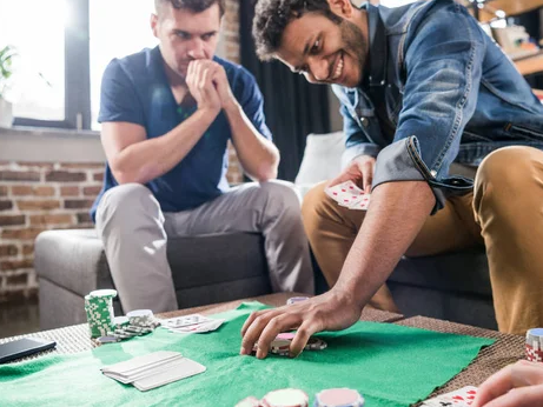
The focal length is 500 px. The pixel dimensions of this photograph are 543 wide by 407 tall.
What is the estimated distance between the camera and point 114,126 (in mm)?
1788

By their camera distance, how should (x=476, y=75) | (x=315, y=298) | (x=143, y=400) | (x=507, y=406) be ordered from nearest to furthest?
(x=507, y=406) → (x=143, y=400) → (x=315, y=298) → (x=476, y=75)

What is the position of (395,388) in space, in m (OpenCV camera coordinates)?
(0.17, 0.25, 0.66)

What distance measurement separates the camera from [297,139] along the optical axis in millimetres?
3889

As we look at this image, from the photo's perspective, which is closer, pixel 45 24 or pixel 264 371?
pixel 264 371

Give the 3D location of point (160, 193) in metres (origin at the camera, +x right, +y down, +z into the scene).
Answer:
(-0.41, -0.04, 1.88)

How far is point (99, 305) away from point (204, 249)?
70 centimetres

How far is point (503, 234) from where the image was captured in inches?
39.5

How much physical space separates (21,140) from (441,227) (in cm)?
256

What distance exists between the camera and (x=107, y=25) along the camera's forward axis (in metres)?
3.52

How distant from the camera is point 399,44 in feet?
4.22

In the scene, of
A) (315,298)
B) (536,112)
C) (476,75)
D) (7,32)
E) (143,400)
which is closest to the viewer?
(143,400)

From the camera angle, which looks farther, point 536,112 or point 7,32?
point 7,32

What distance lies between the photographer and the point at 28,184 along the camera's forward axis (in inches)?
118

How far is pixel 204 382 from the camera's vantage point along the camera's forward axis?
2.41 ft

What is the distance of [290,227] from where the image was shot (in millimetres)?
1801

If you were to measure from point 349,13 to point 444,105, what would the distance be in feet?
1.68

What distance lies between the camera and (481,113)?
1310 millimetres

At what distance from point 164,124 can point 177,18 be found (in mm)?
393

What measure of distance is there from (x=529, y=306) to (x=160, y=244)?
1.06 metres

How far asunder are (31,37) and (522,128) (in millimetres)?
3086

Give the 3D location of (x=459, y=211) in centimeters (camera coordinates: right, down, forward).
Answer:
(51, 2, 132)

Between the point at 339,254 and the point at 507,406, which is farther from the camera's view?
the point at 339,254
